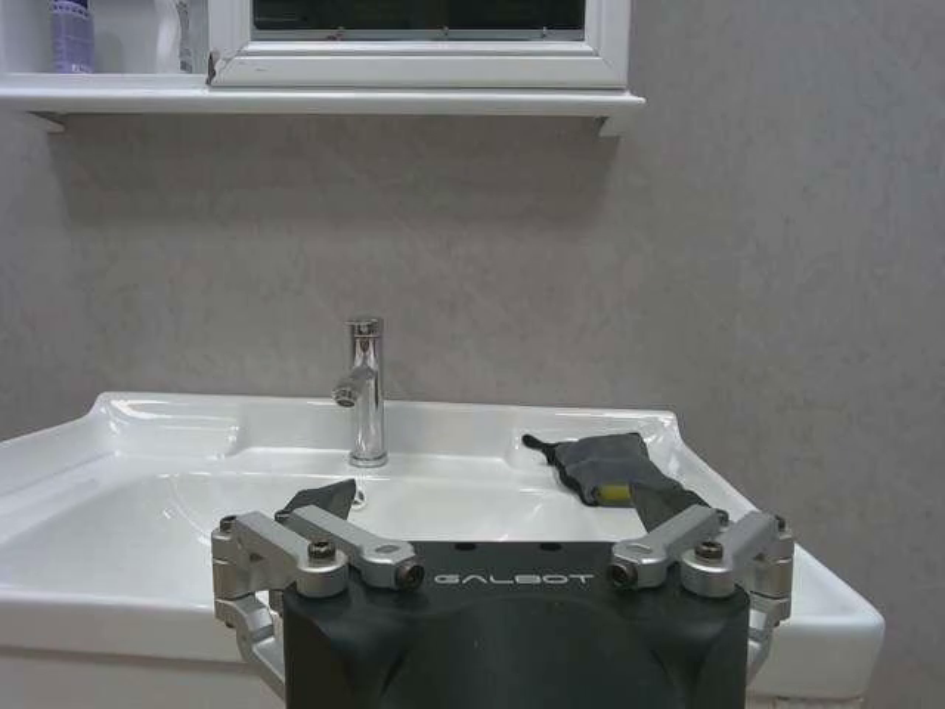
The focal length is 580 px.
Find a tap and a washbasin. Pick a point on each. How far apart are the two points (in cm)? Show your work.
Tap: pixel (359, 390), depth ≈ 64.7 cm
Washbasin: pixel (115, 495), depth ≈ 63.6 cm
Difference across the image ≈ 29.4 cm
Depth difference = 64.7 - 63.6 = 1.1 cm
Straight-line distance = √(difference across the image² + depth difference²) = √(29.4² + 1.1²) = 29.4 cm
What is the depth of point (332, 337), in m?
0.810
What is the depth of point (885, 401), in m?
0.780
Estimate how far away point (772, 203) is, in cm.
75.9
